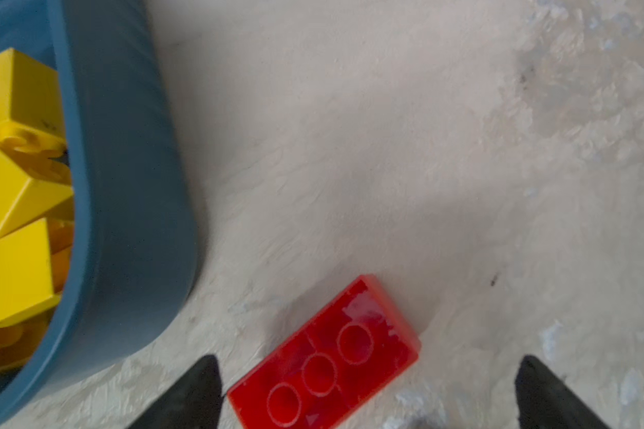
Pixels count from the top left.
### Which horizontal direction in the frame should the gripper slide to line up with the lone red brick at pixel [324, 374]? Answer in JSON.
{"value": "left"}

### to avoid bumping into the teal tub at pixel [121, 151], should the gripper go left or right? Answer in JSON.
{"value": "right"}

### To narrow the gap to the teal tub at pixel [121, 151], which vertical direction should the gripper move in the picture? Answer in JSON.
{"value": "up"}

